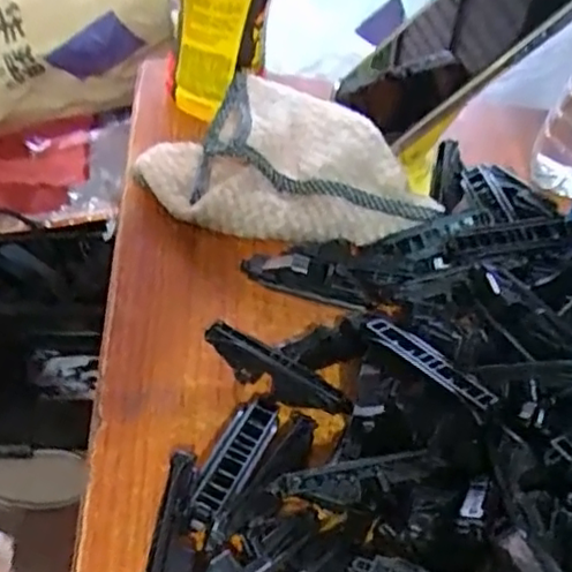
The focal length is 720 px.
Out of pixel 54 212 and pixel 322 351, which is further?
pixel 54 212

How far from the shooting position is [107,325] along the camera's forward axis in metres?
0.379

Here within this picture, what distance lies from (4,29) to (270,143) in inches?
16.78

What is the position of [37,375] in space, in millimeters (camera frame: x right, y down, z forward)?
(-292, 105, 833)

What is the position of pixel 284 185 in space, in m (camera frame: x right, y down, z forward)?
(-0.001, -0.061, 0.453)

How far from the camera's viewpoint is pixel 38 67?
0.737m

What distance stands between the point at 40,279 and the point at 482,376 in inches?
23.71

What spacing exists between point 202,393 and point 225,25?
0.244m

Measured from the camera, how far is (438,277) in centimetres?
42.1

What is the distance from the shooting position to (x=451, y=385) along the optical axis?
1.096ft

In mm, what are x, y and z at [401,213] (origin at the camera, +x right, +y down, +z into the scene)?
(70, -43, 444)

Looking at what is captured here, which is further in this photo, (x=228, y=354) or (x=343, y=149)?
(x=343, y=149)

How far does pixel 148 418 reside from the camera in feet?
1.147

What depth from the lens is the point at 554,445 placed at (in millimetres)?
314

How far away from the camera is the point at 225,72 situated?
1.619 feet

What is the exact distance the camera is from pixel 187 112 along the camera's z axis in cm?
51.5

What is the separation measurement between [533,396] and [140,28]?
0.548m

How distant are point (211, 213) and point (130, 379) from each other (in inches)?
4.61

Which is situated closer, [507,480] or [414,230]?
[507,480]

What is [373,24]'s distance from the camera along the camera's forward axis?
0.930 metres

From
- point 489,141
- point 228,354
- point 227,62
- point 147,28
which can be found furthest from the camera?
point 147,28

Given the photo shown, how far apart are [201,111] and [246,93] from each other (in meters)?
0.048

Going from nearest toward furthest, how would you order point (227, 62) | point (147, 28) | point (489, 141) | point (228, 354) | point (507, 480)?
point (507, 480) → point (228, 354) → point (227, 62) → point (489, 141) → point (147, 28)
